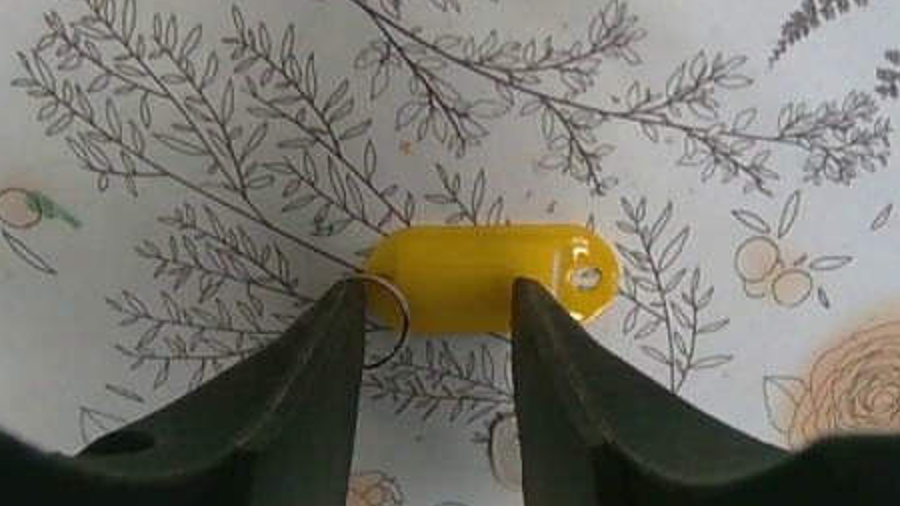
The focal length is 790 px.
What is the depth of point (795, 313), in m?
0.159
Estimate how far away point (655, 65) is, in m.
0.140
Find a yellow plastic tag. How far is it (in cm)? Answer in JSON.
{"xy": [453, 273], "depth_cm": 14.8}
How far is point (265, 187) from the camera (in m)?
0.144
